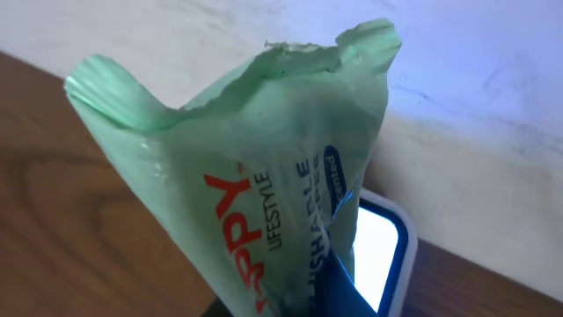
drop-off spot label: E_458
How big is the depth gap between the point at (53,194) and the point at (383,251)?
The range offset of the point at (53,194) beyond the point at (383,251) is 7.4 cm.
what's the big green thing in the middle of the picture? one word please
pouch
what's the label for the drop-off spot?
it's E_458
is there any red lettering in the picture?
yes, there's some red lettering.
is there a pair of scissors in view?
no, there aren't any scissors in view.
